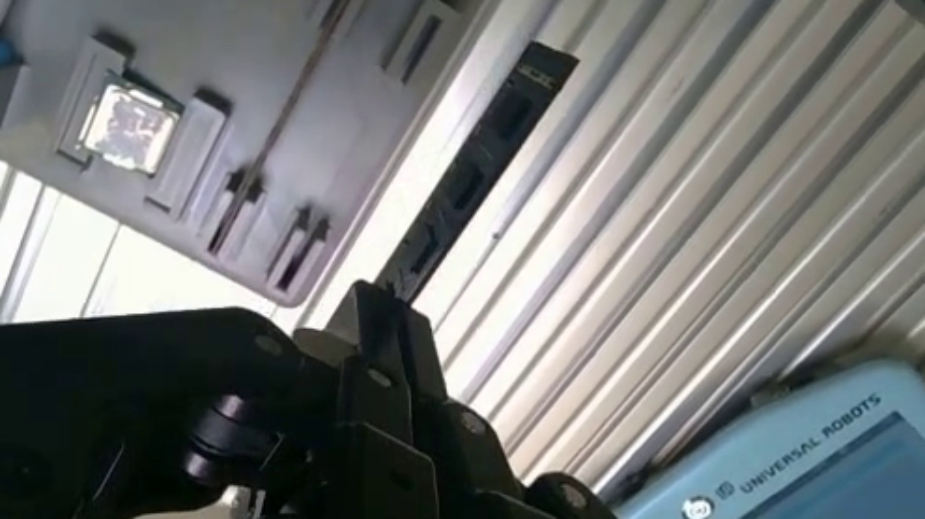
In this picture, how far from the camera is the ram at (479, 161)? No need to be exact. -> about 14 cm
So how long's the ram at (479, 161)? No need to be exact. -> about 6 cm
